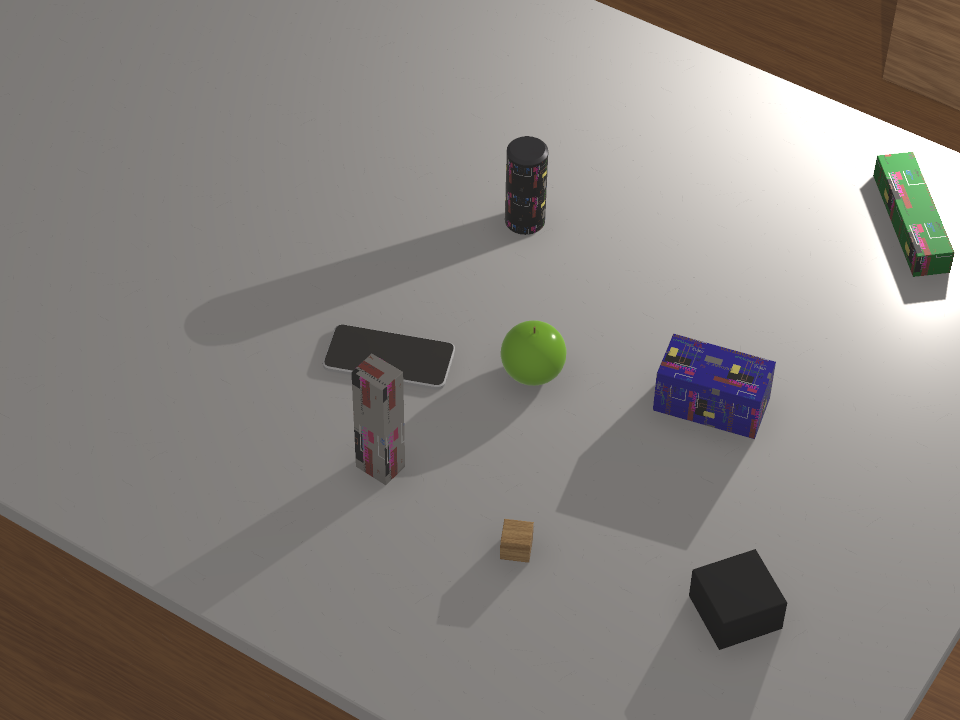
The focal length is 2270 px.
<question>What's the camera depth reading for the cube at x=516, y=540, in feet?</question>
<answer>8.5 feet</answer>
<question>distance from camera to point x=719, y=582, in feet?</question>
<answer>8.3 feet</answer>
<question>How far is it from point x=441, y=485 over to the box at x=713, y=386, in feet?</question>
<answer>1.1 feet</answer>
